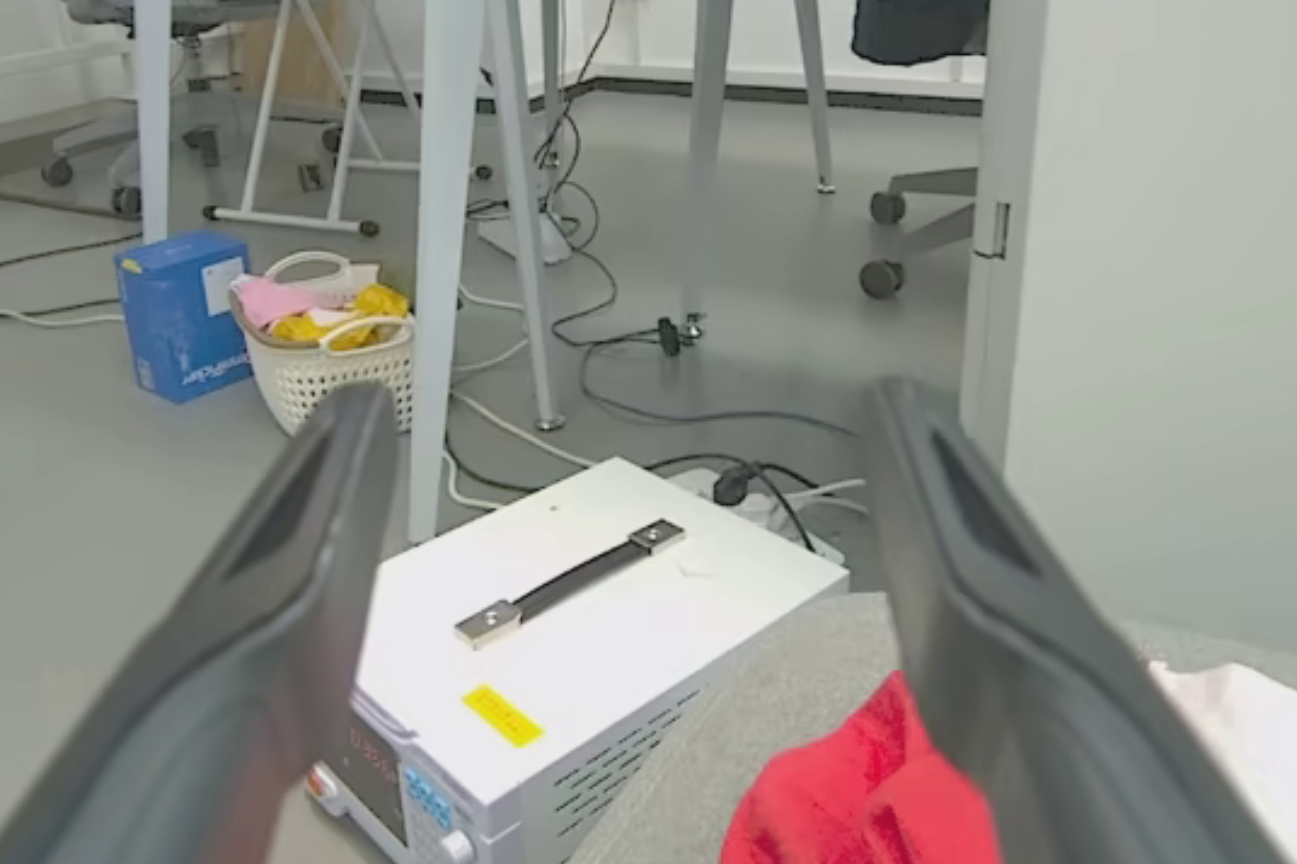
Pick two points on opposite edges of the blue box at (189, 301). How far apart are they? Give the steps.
Real size: about 21.3 cm
Edges: (176, 235), (207, 394)
Size in pixels = sqrt((207 - 176)^2 + (394 - 235)^2) = 162 px
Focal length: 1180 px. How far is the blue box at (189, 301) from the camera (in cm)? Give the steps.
Distance = focal length * real size / size in pixels = 1180 * 21.3 / 162 = 155.1 cm
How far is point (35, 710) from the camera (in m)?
1.010
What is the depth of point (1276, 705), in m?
0.315
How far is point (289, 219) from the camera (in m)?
2.199
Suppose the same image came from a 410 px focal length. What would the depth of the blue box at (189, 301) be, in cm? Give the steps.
Distance = focal length * real size / size in pixels = 410 * 21.3 / 162 = 53.9 cm
